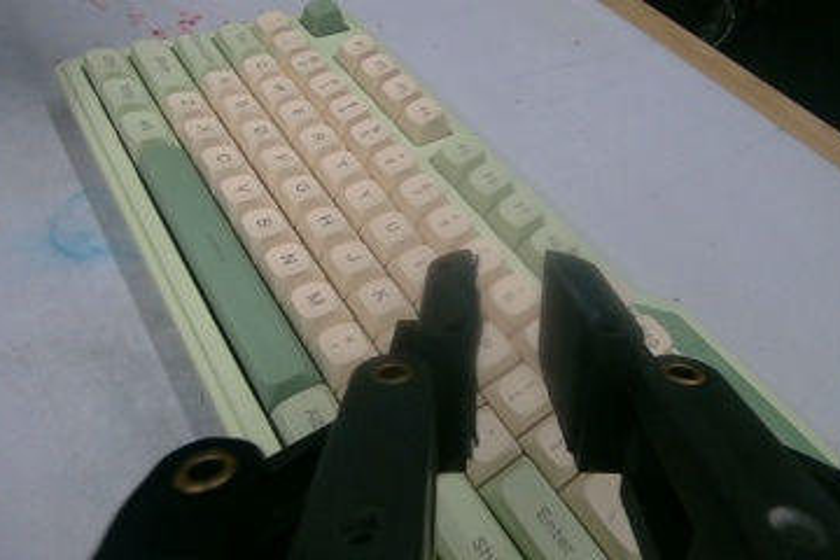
Input: Does a 0.03 m opening suffice to grasp the green space bar at (x=271, y=355) across its width?
Output: yep
Input: Of the keyboard at (x=299, y=171) and the green space bar at (x=271, y=355), which has the smaller depth?
Output: green space bar
Input: Find the depth of the Ctrl key at (x=549, y=535). (in metres)
Output: 0.133
